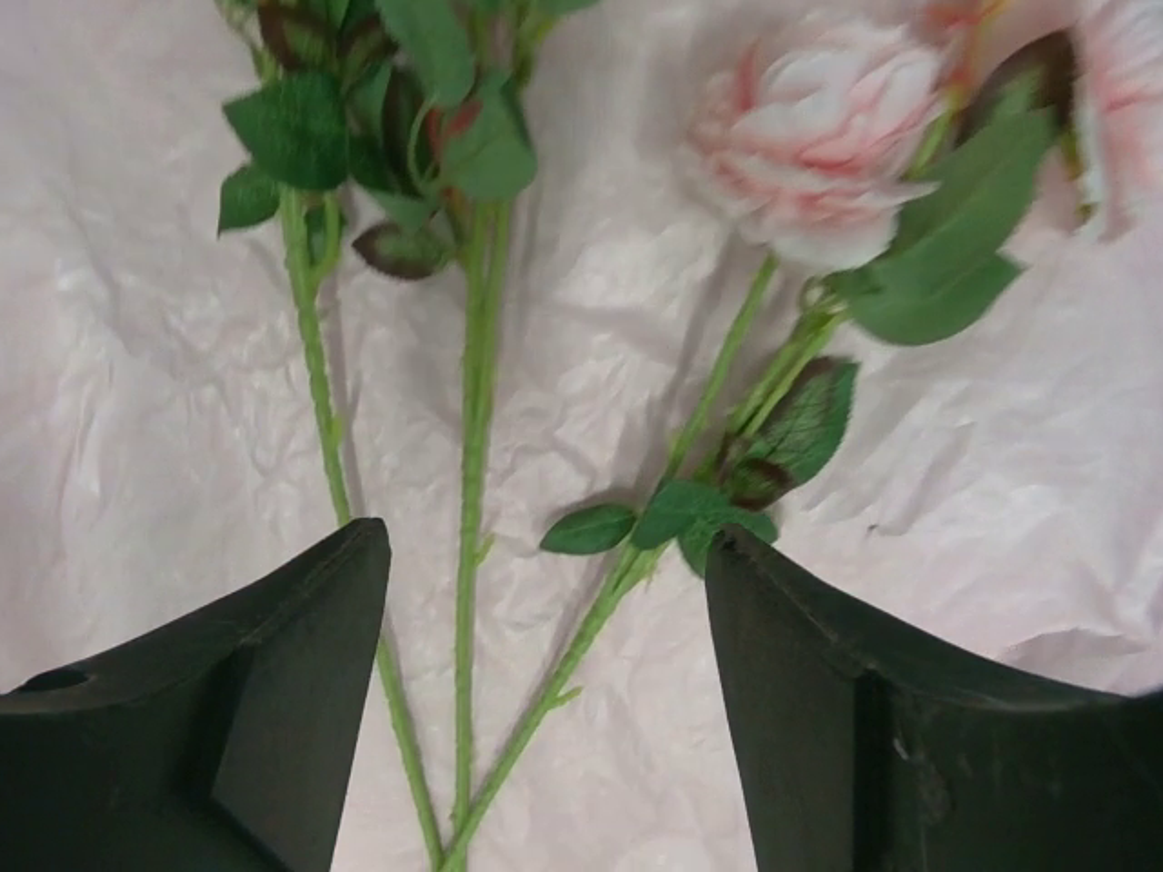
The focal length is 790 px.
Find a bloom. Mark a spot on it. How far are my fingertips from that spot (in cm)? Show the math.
Where the fingertips would meet: at (541, 540), depth: about 14.9 cm
Bloom: at (815, 113), depth: about 18.3 cm
Ahead = object depth - fingertip depth = 18.3 - 14.9 = 3.4 cm
Right of the fingertips: about 6.3 cm
Down from the fingertips: about -9.6 cm
Straight-line distance = sqrt(ahead^2 + right^2 + down^2) = sqrt(3.4^2 + 6.3^2 + (-9.6)^2) = 12.0 cm
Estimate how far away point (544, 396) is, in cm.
25.7
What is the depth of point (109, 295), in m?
0.244
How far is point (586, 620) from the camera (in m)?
0.268
